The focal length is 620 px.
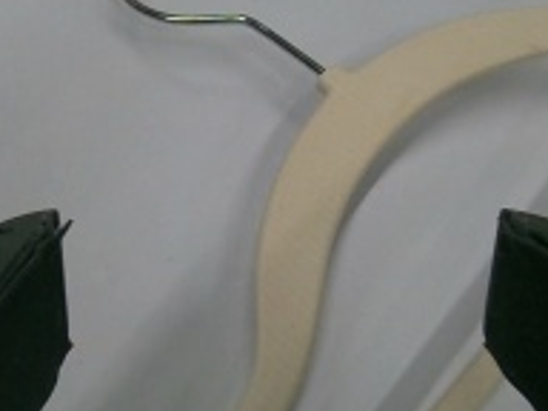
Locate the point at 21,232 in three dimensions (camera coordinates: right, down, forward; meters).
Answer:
(-0.037, 0.004, 0.086)

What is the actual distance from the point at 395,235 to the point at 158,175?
6.1 cm

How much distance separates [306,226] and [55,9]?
0.323 ft

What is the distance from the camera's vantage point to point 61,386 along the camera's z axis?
0.132m

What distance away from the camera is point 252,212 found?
156 millimetres

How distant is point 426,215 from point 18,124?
0.109 meters

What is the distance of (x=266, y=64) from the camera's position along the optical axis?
0.177 metres

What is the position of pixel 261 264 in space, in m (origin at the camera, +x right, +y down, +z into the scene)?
(-0.003, 0.014, 0.150)

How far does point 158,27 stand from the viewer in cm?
17.9

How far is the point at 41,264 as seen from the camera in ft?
0.276

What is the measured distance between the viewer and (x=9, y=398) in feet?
0.242

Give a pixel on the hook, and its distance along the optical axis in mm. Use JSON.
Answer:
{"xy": [204, 21], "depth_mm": 181}

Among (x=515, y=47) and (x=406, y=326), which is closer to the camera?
(x=406, y=326)

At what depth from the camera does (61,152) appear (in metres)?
0.157

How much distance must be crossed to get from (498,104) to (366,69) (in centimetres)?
3.8

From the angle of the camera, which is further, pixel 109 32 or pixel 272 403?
pixel 109 32

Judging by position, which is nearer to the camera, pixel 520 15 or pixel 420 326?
pixel 420 326

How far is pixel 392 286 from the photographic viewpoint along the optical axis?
0.497ft
